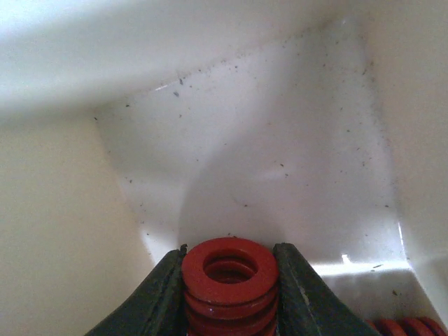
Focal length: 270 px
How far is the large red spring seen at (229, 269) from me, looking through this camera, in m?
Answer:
0.093 m
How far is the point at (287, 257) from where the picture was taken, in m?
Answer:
0.078 m
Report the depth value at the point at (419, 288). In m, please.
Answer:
0.092 m
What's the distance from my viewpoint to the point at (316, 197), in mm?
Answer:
89 mm
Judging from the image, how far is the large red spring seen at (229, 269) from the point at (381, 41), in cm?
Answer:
8.3 cm
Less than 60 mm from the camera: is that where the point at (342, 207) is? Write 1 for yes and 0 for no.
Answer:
0
